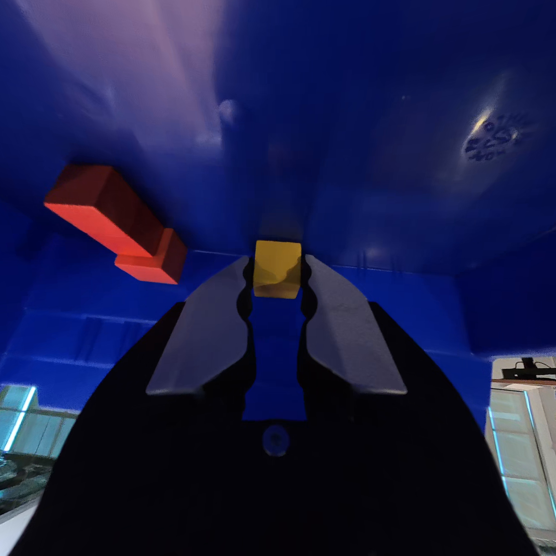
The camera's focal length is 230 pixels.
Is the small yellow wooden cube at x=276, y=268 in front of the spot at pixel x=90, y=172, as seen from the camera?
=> No.
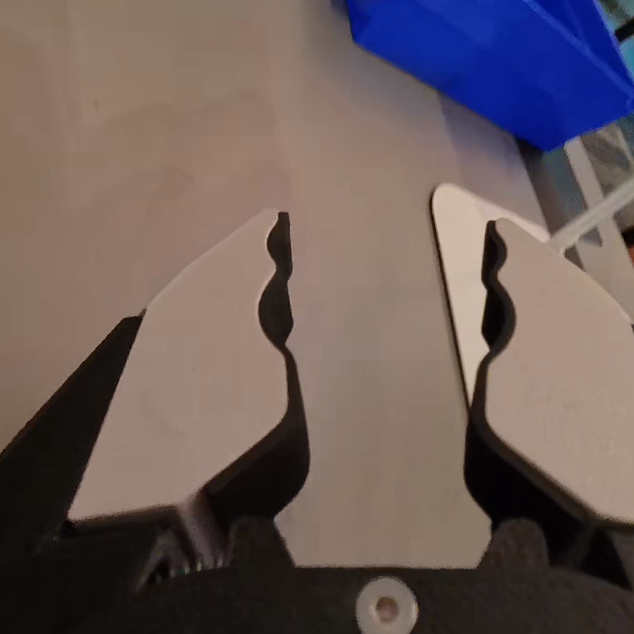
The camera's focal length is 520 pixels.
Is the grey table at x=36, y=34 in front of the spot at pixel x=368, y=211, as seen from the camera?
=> Yes.
